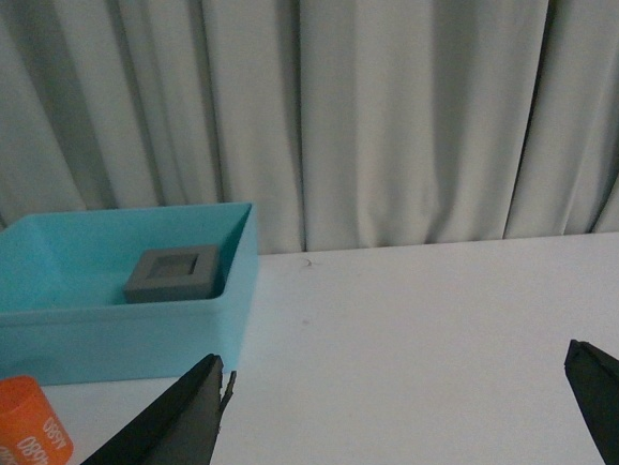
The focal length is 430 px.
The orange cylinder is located 37.5 centimeters from the end effector's fingertips.
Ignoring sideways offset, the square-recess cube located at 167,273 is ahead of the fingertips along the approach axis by 33.3 centimeters.
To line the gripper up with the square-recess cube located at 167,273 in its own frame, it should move 20.8 centimeters to the left and 18.2 centimeters down.
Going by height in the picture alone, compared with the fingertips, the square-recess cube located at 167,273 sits higher.
